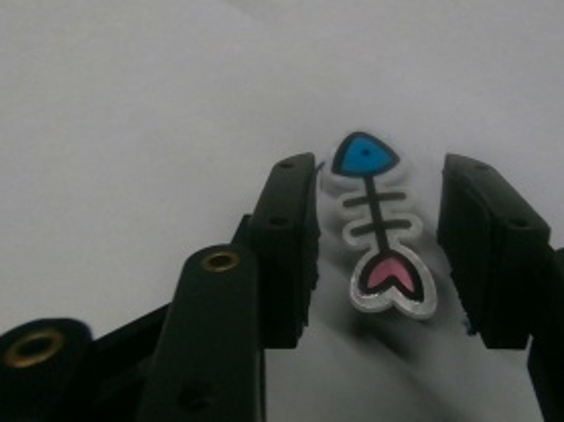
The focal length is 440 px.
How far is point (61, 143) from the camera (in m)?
0.12
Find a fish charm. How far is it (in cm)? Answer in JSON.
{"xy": [390, 278], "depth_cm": 9.4}
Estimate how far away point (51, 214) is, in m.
0.11
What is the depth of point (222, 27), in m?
0.15
